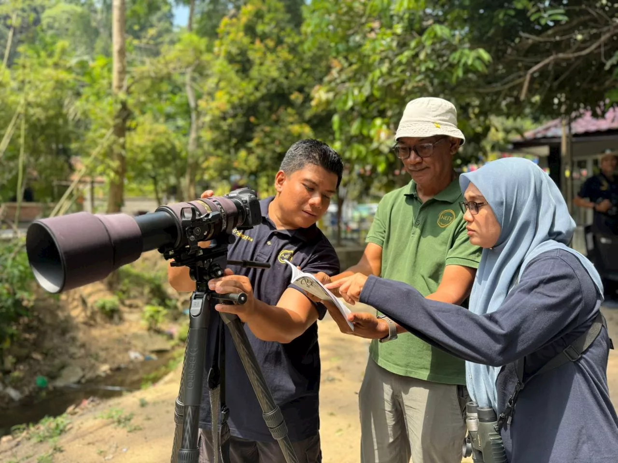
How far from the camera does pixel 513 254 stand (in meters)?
1.43

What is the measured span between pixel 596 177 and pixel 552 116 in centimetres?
150

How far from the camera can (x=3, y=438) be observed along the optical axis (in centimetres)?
486

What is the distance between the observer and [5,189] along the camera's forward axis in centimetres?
841

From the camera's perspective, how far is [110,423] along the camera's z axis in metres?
4.18

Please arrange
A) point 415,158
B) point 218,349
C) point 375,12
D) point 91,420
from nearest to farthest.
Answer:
point 218,349
point 415,158
point 91,420
point 375,12

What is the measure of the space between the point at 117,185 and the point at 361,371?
19.6 feet

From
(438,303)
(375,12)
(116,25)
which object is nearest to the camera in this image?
(438,303)

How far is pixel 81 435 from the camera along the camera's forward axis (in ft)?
13.2

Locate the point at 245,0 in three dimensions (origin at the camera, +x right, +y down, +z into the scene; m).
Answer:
(-1.91, -6.89, 16.09)

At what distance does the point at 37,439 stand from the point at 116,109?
18.6 feet

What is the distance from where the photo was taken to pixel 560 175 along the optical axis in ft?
33.3

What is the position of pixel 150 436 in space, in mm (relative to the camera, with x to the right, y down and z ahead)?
(-1109, 1441, 3785)

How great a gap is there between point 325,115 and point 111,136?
4.04 m

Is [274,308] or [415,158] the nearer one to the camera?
[274,308]

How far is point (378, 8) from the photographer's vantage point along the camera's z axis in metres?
5.29

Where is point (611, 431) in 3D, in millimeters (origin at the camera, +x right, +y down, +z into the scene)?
(723, 479, 1288)

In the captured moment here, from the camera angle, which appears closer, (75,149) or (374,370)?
(374,370)

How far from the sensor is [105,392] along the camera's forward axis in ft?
20.8

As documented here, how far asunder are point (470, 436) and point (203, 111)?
11.3 metres

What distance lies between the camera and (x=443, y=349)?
4.24ft

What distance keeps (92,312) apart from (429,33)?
250 inches

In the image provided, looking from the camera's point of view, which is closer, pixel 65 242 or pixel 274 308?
pixel 65 242
